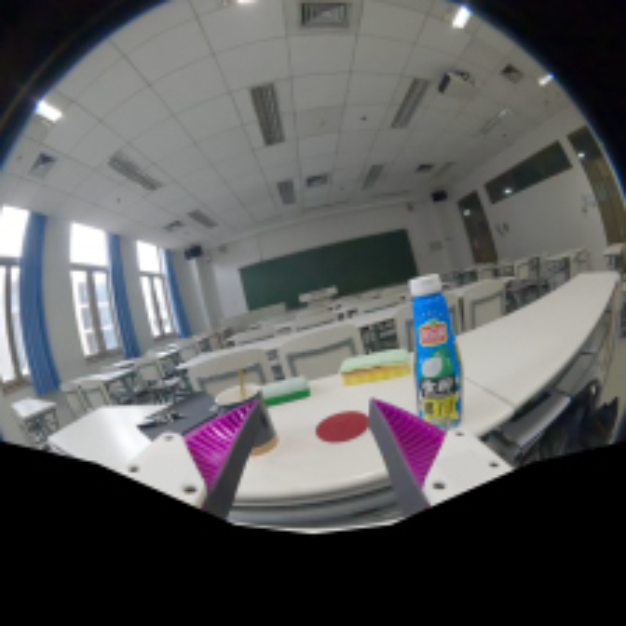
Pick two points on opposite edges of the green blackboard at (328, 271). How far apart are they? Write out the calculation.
Physical span ≈ 448.4 cm
Endpoints: (243, 290), (413, 253)
Span in the image = √((413 - 243)² + (290 - 253)²) = 174 px
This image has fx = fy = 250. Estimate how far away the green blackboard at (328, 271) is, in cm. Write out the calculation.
Distance = focal length · physical span / span in the image = 250 · 448.4 / 174 = 644.3 cm
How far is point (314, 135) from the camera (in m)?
2.447
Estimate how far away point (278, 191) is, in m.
3.975
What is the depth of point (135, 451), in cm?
33.1
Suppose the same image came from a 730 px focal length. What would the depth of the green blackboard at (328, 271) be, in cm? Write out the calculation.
Distance = focal length · physical span / span in the image = 730 · 448.4 / 174 = 1881.2 cm
